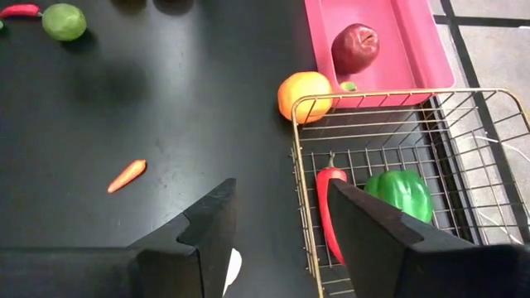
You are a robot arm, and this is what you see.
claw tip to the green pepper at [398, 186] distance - 10 inches.
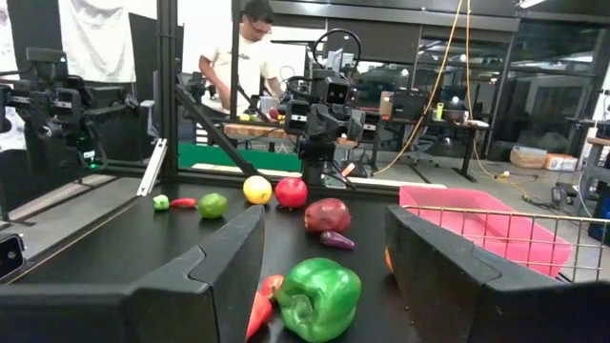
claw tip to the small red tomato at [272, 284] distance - 11 inches.
